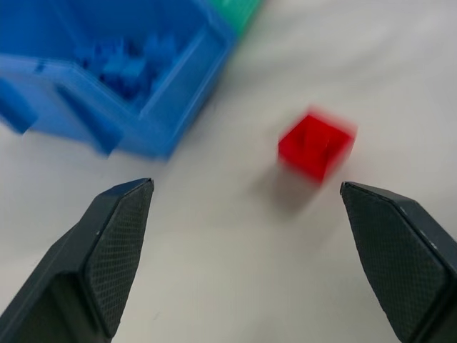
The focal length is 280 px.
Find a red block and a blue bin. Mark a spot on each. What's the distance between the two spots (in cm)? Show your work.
Red block: pixel (317, 146), depth: about 16.2 cm
Blue bin: pixel (107, 78), depth: about 23.2 cm
Offset across the image: about 16.4 cm
Depth offset = 23.2 - 16.2 = 7.0 cm
Distance = sqrt(offset across the image^2 + depth offset^2) = sqrt(16.4^2 + 7.0^2) = 17.8 cm
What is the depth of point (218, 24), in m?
0.202
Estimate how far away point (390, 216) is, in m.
0.073
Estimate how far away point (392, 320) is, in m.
0.072
